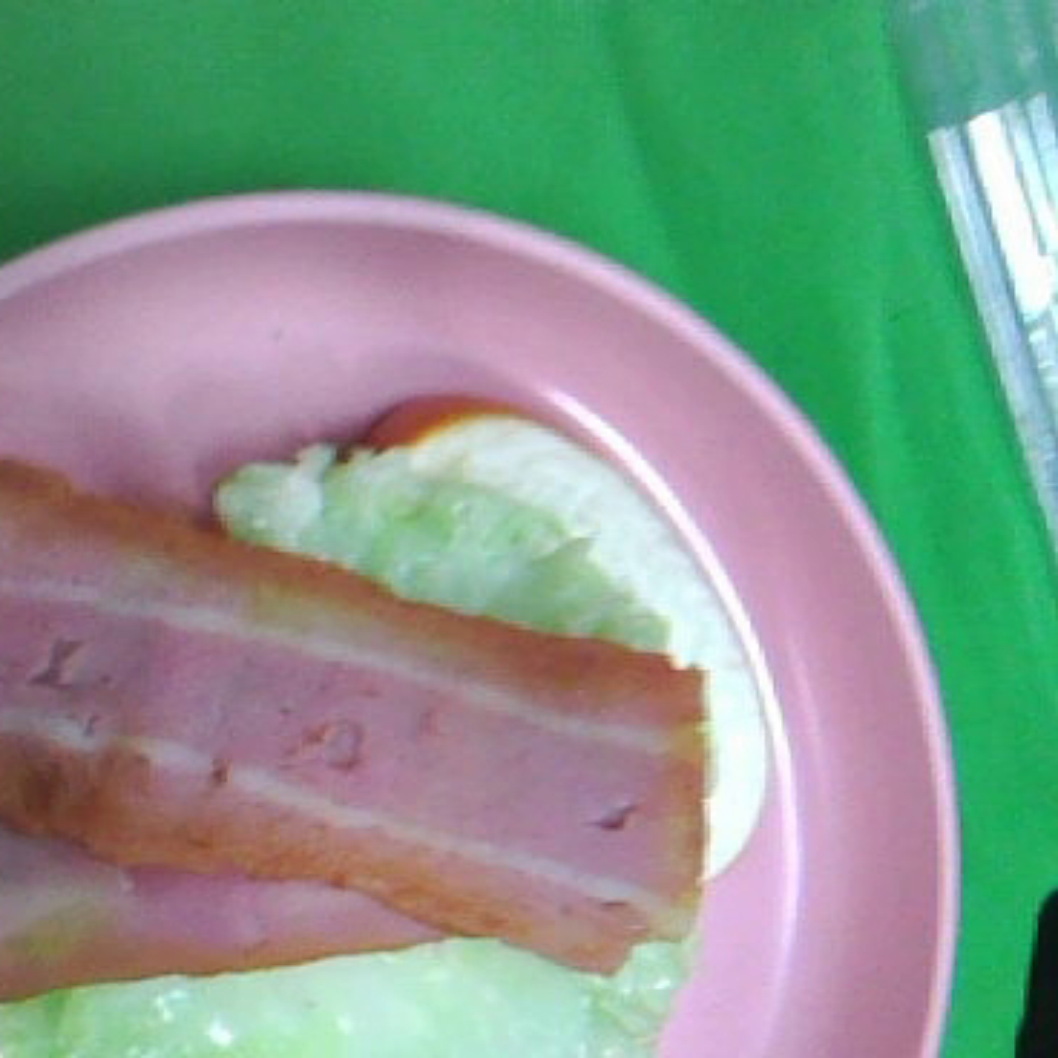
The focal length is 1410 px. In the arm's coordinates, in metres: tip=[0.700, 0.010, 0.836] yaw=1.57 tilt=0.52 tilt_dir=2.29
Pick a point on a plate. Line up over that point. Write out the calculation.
Plate: at (838, 861)
Going straight down, the gripper lands at: (215, 838)
Error right in the image ≈ 0.116 m
Error up in the image ≈ -0.013 m
Image right, in the arm's axes = (cos(yaw), sin(yaw)) = (cos(1.57), sin(1.57)) = (0.001, 1.000)
Image up, in the arm's axes = (-sin(yaw), cos(yaw)) = (-1.000, 0.001)
Move = error right × image right + error up × image up = 0.116 × (0.001, 1.000) + (-0.013) × (-1.000, 0.001) = (0.013, 0.116) m
Goal = tip + move = (0.700, 0.010) + (0.013, 0.116) = (0.713, 0.126) m
Length of the move = √(0.013² + 0.116²) = 0.117 m
Already lined up (within 0.02 m)? 0.117 ≥ 0.02, so no
